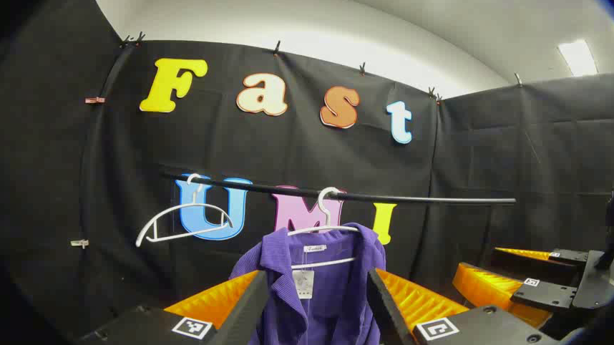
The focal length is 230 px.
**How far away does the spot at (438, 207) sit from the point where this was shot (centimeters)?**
That's 111.4 cm.

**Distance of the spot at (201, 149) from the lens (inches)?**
Maybe 35.3 in.

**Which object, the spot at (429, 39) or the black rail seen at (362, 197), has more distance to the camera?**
The spot at (429, 39), it's more distant.

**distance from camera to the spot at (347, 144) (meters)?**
I'd say 1.077 m.

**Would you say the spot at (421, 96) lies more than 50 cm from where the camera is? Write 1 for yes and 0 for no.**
1

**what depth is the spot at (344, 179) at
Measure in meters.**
Around 1.052 m.

